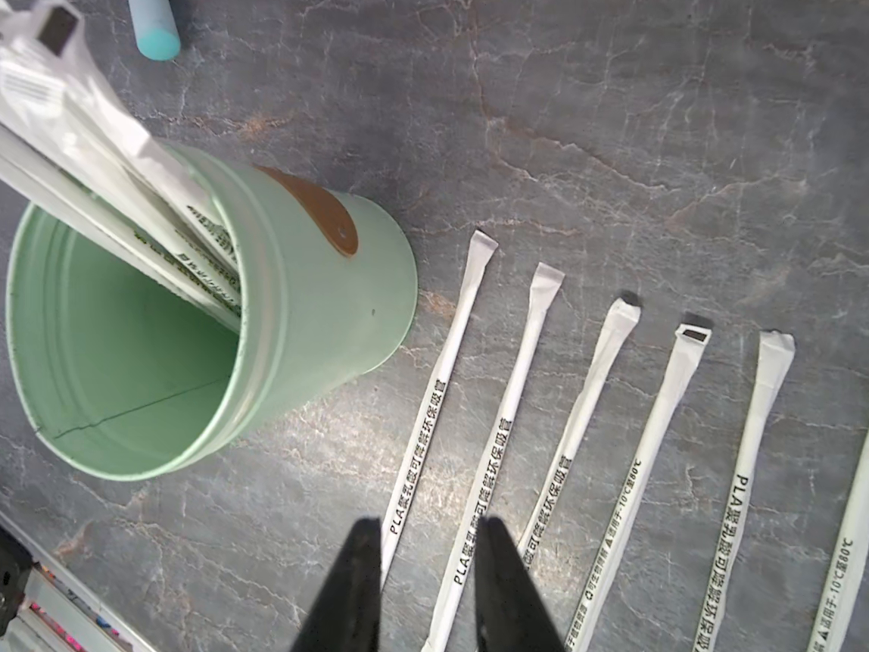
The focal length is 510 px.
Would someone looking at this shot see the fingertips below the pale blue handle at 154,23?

Yes.

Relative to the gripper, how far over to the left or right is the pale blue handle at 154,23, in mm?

172 mm left, more or less.

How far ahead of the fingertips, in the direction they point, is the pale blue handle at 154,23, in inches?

Roughly 11.3 in ahead of the tips.

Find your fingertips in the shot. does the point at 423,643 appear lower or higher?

In the shot, the point at 423,643 appears lower than the fingertips.

